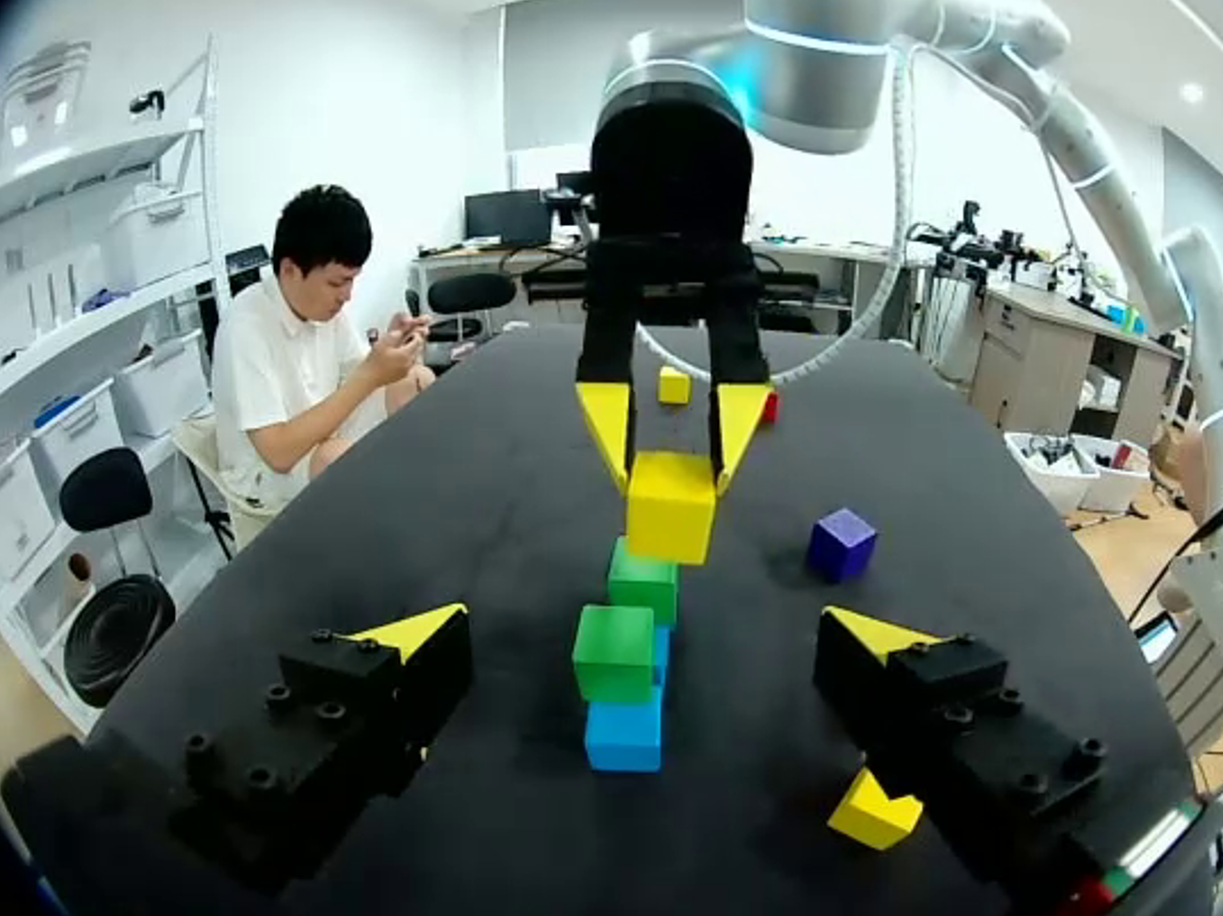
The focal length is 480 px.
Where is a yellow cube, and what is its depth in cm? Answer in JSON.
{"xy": [672, 486], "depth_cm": 17.1}
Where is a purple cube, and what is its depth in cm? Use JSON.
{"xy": [843, 541], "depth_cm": 26.5}
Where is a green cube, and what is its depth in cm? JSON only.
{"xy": [616, 634], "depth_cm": 18.1}
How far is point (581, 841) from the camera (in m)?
0.14
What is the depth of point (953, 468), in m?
0.38
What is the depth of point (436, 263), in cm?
256.5
